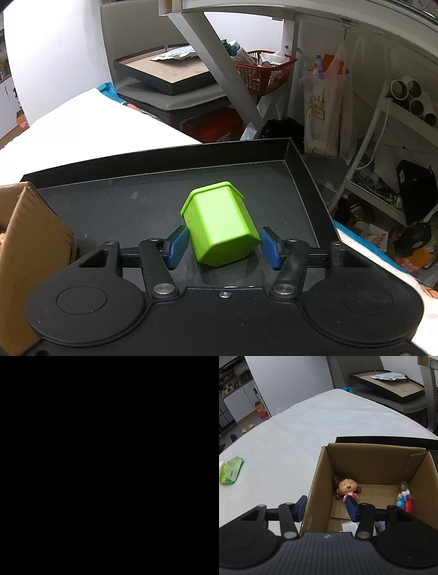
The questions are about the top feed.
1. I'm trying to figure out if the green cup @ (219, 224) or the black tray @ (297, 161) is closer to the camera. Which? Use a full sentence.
Comparing the green cup @ (219, 224) with the black tray @ (297, 161), the nearer to the camera is the green cup.
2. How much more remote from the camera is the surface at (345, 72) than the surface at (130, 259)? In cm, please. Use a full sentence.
Subtracting the depth of the surface at (130, 259) from that of the surface at (345, 72) gives 26.4 cm.
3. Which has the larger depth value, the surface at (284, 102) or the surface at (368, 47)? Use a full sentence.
Given the surface at (284, 102) and the surface at (368, 47), the farther one from the lens is the surface at (284, 102).
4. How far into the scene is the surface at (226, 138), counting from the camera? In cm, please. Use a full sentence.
The surface at (226, 138) appears at a camera distance of 67.4 cm.
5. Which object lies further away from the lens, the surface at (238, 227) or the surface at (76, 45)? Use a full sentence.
Of the surface at (238, 227) and the surface at (76, 45), the more remote from the camera is the surface at (76, 45).
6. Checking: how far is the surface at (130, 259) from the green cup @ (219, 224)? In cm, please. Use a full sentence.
The direct distance between the surface at (130, 259) and the green cup @ (219, 224) works out to 5.7 cm.
